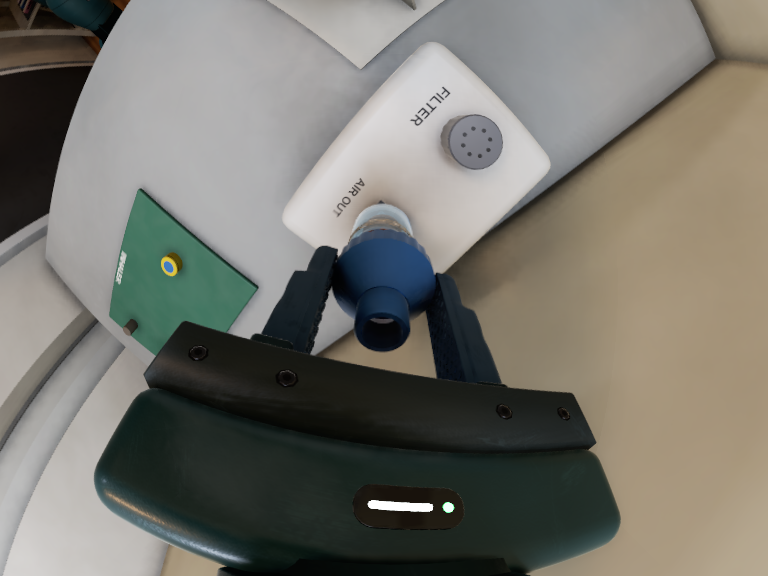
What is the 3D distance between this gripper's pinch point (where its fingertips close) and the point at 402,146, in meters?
0.103

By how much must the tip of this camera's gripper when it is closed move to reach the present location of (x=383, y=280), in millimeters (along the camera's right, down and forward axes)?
(0, 3, -31)

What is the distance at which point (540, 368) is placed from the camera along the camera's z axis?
16.9cm

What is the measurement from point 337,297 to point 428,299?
43 mm

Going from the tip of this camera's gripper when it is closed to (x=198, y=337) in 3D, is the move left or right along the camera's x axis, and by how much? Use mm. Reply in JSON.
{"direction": "left", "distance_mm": 42}

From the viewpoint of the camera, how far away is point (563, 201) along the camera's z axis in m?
0.260

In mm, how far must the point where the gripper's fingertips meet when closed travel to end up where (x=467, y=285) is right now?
161

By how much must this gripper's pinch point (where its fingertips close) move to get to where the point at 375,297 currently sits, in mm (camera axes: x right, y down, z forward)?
(-3, 10, -38)

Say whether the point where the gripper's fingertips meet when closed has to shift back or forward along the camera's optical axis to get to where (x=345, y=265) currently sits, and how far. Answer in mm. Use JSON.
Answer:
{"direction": "back", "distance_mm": 21}

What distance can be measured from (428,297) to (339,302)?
1.68 inches

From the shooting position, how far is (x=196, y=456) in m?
0.036

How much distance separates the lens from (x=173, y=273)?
0.326 metres

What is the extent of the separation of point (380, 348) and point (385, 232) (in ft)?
0.175

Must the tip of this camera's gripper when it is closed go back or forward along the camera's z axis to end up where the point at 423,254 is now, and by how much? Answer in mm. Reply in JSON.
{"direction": "back", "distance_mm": 18}

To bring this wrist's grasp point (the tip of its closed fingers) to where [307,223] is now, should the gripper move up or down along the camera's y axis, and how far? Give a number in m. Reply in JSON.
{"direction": "up", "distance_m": 0.045}

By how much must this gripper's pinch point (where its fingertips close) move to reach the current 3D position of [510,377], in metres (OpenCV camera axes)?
(0.086, 0.066, 0.029)

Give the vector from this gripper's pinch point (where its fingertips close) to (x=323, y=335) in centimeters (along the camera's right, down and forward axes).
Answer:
(-8.3, 7.1, 24.9)

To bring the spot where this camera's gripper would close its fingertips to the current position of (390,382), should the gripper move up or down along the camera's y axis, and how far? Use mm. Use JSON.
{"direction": "down", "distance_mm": 27}

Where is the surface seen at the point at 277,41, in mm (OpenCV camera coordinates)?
(-106, -245, 211)

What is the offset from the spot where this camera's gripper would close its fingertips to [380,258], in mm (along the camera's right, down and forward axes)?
(-1, -7, -27)
